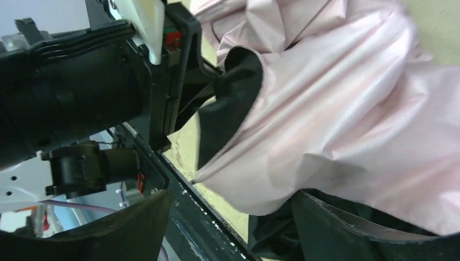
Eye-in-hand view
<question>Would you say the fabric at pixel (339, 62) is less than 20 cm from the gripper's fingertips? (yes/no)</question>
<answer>yes</answer>
